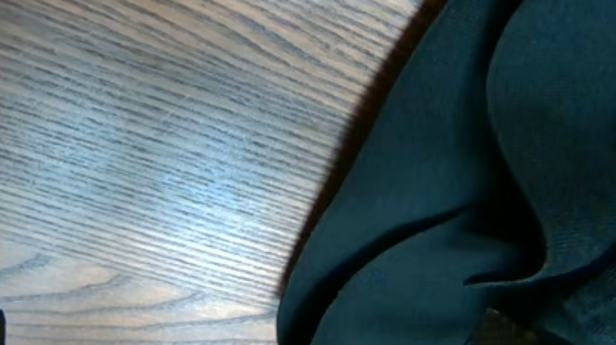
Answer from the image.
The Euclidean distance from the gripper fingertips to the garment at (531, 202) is 12.0 cm.
